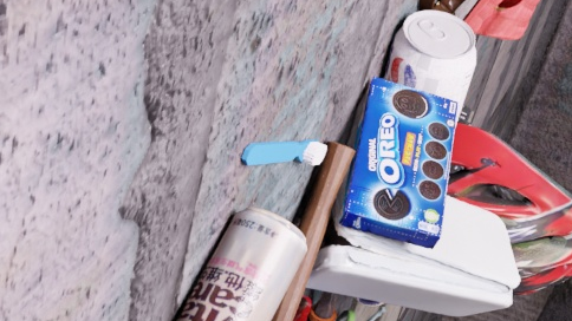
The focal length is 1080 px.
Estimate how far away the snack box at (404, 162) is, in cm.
92.0
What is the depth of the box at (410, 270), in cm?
98.0
